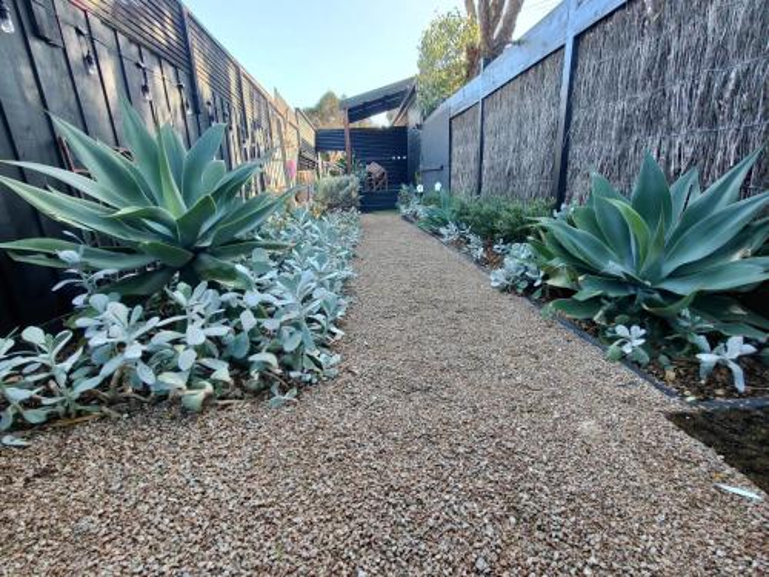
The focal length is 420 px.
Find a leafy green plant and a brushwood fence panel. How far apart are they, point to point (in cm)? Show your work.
Leafy green plant: pixel (500, 217), depth ≈ 375.0 cm
Brushwood fence panel: pixel (522, 133), depth ≈ 411.2 cm
Gap across the image ≈ 94.2 cm
Depth gap = 411.2 - 375.0 = 36.2 cm
Total distance = sqrt(gap across the image^2 + depth gap^2) = sqrt(94.2^2 + 36.2^2) = 100.9 cm
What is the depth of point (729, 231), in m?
2.053
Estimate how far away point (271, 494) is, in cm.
149.3
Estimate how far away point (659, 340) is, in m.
2.151
